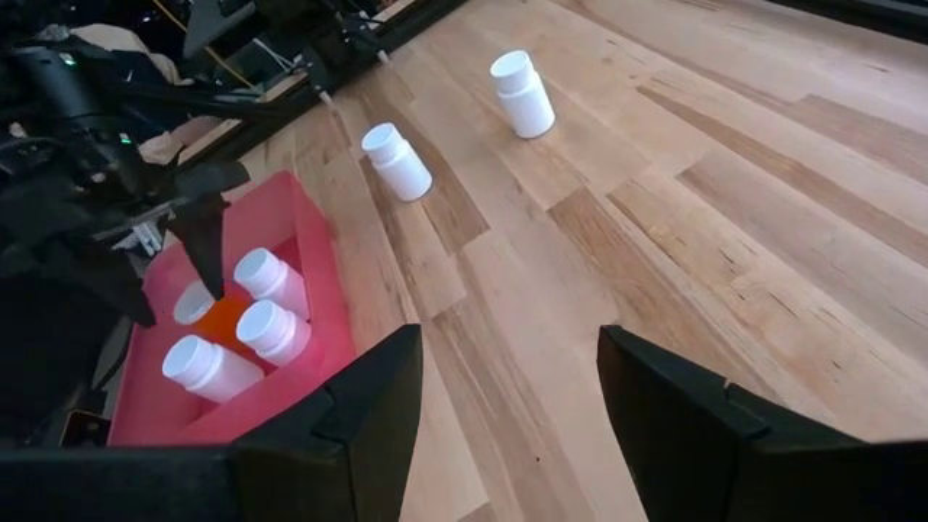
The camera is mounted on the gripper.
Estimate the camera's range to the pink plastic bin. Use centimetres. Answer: 50.9
